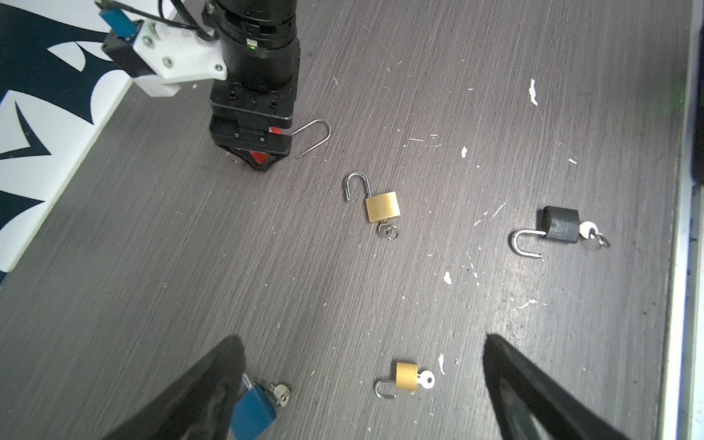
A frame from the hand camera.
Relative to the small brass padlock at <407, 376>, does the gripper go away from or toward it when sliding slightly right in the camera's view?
toward

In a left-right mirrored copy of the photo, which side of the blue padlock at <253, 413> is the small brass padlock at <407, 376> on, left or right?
left

